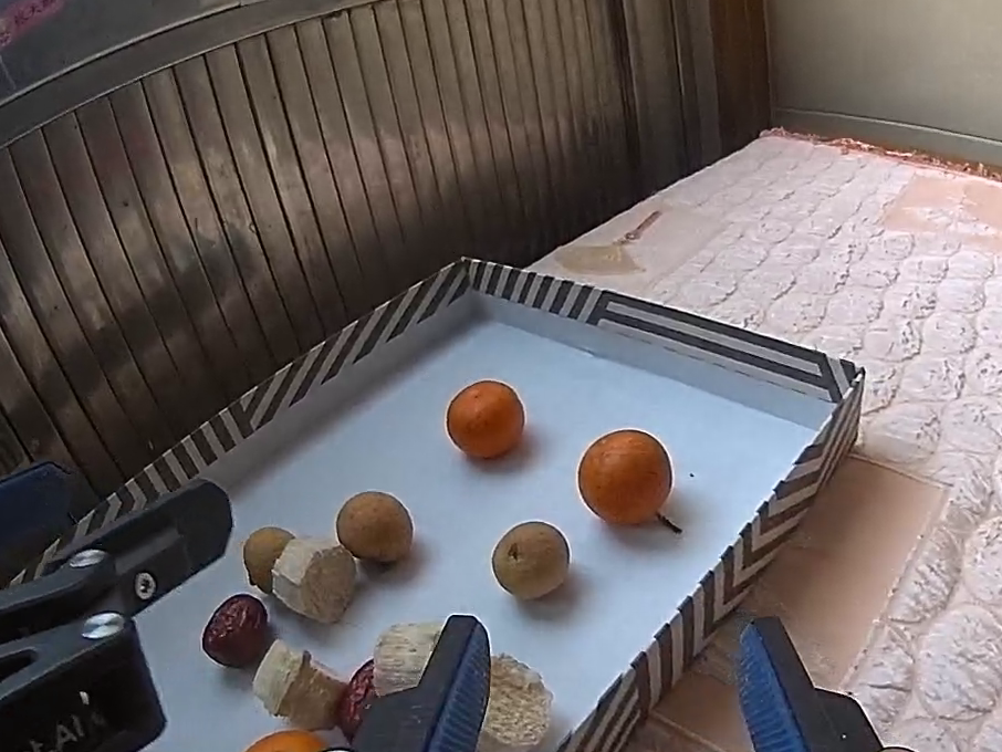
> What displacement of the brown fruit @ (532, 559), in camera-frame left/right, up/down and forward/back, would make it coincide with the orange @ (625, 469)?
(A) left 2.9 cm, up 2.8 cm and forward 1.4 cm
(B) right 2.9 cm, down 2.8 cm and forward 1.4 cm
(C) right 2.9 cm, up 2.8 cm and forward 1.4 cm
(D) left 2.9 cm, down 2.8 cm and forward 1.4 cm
(C)
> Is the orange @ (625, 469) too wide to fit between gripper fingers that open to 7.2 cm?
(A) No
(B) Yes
(A)
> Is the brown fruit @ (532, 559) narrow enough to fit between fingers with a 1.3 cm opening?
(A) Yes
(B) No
(B)
